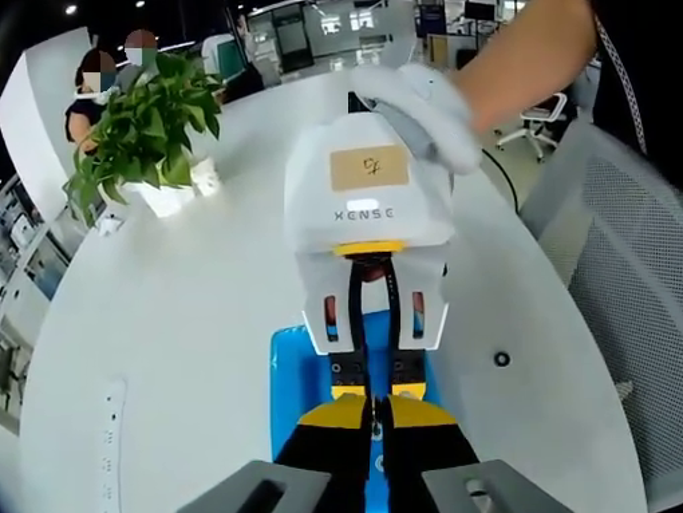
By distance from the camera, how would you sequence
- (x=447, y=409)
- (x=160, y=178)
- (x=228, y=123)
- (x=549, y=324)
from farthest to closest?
1. (x=228, y=123)
2. (x=160, y=178)
3. (x=549, y=324)
4. (x=447, y=409)

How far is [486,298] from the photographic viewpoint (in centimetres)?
26.0

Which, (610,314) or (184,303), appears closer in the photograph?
(610,314)

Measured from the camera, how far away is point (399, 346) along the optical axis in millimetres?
151

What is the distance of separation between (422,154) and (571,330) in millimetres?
253

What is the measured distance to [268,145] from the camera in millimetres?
677

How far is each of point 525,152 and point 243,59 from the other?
210.3 centimetres

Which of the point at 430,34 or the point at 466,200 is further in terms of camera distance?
the point at 430,34

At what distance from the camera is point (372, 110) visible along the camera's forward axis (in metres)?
0.102

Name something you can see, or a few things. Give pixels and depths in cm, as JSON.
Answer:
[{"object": "table", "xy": [182, 348], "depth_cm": 29.9}]

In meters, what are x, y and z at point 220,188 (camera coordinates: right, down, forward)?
(-0.267, -0.150, 0.567)

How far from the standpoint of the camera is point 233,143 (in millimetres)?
771

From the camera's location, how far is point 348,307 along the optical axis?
0.157 metres

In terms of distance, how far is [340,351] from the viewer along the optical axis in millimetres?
156

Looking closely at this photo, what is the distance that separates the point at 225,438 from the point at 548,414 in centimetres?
29.8

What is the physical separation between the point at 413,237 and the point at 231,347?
26.6 cm

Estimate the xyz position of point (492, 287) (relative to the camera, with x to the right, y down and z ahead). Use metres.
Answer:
(0.158, 0.032, 0.267)

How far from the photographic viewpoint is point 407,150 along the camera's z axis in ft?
0.301
